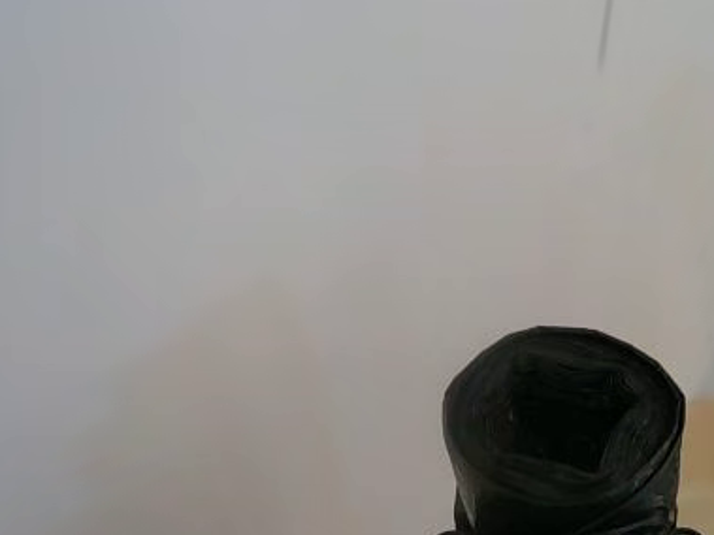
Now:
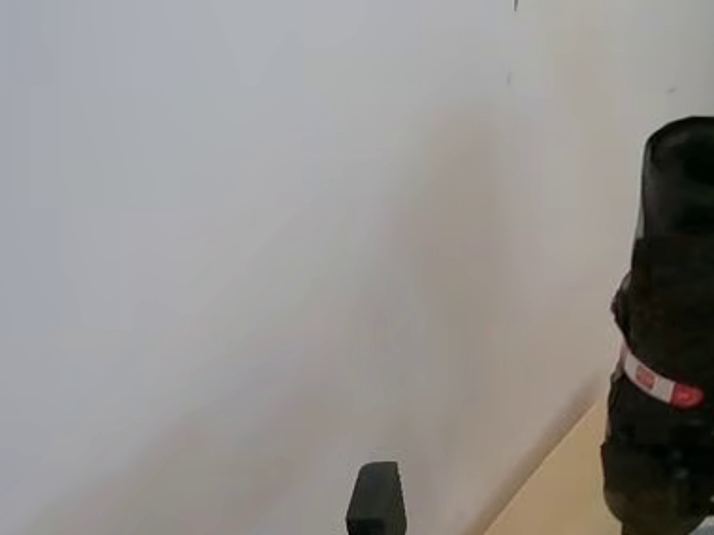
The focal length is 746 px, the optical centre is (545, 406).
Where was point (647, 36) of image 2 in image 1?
[708, 95]
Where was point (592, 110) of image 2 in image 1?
[656, 158]
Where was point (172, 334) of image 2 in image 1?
[298, 321]
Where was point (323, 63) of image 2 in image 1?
[441, 98]
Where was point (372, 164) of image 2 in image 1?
[470, 190]
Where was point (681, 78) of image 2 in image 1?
out of view
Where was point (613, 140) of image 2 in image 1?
[672, 187]
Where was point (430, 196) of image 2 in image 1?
[514, 223]
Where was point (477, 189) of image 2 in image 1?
[553, 220]
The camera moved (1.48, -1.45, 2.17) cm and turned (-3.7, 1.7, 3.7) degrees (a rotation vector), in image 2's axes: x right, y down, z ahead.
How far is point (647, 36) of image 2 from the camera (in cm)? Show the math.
In image 1: (708, 95)
Lens distortion: small
Without the rotation = (708, 95) rotated by (3.7, -1.7, -3.7) degrees = (667, 29)
Disparity in x = 667 - 647 = 20 px
Pixels from centre = 667 - 545 = 122 px
Depth = (focal length · move right - pixels from centre · move ahead) / disparity = (746 · 1.48 - 122 · 2.17) / 20 = (1104.08 - 264.74) / 20 = 839.34 / 20 = 42.0 cm
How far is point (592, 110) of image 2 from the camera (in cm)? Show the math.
In image 1: (656, 158)
Lens distortion: small
Without the rotation = (656, 158) rotated by (3.7, -1.7, -3.7) degrees = (618, 98)
Disparity in x = 618 - 592 = 26 px
Pixels from centre = 618 - 545 = 73 px
Depth = (focal length · move right - pixels from centre · move ahead) / disparity = (746 · 1.48 - 73 · 2.17) / 26 = (1104.08 - 158.41) / 26 = 945.67 / 26 = 36.4 cm
